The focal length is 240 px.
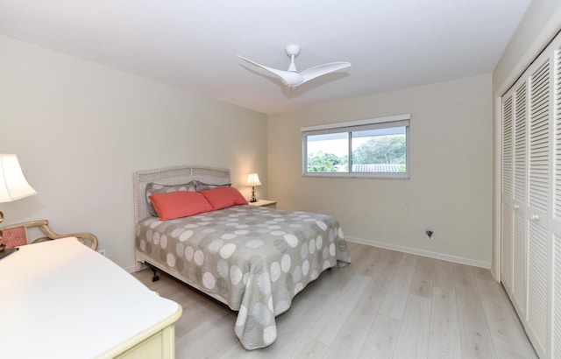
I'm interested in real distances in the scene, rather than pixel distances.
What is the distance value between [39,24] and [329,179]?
3640mm

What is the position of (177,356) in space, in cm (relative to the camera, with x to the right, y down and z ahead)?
(-67, 115, 152)

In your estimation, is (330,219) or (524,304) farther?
(330,219)

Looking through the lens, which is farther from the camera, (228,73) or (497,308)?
(228,73)

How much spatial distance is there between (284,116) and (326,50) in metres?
2.34

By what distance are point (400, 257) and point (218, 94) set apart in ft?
11.1

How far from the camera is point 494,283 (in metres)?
2.41

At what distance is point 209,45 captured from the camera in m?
2.06

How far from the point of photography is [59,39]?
200 cm

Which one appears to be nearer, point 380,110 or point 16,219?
point 16,219

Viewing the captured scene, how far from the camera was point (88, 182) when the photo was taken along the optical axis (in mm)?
2414

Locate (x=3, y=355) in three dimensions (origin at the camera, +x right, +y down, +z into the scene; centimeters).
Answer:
(-70, 45, 59)

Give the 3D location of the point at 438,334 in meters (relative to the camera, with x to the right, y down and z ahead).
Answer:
(1.14, 1.12, 1.70)

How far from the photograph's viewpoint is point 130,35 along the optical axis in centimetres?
193

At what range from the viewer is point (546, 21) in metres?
1.37

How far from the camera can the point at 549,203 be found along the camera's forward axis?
4.48 feet

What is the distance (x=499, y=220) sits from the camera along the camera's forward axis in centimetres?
243

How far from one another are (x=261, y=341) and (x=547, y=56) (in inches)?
96.8

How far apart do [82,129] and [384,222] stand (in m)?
3.87

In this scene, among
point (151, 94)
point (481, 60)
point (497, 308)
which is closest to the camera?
point (497, 308)

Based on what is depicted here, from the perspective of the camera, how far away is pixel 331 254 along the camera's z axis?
2.48 metres

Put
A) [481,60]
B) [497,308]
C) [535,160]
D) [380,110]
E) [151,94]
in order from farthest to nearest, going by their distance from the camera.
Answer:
[380,110] → [151,94] → [481,60] → [497,308] → [535,160]

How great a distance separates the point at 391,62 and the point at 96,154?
3.21 meters
